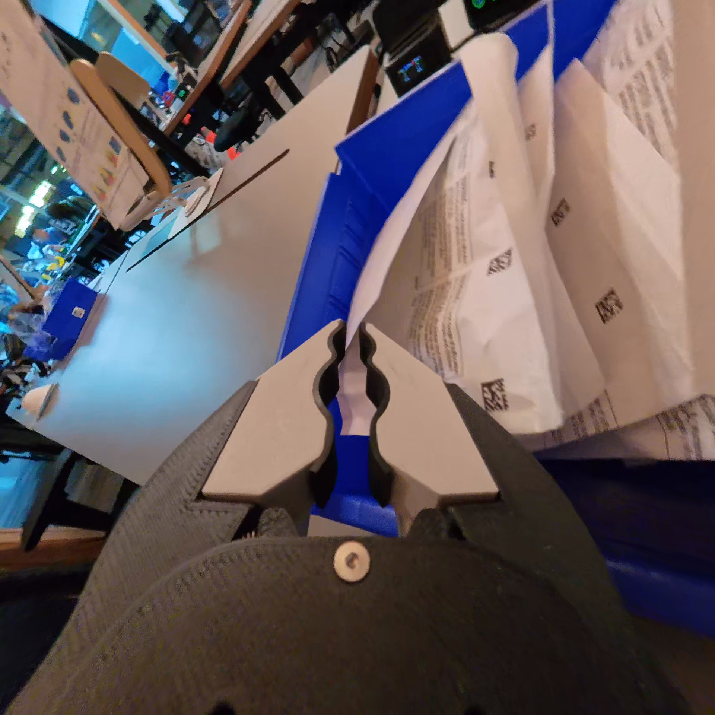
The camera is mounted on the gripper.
What's the camera's distance to the printed sheet at (89, 131)?
63.5 cm
Please determine how far apart the printed sheet at (89, 131) and the point at (366, 58) are.
59.9 cm
Find the depth of the point at (506, 27).
18.4 cm
depth from camera for the point at (296, 222)
43.1 cm
Is the point at (81, 409) less than 40 cm from the camera? Write 1 for yes and 0 for no.
0
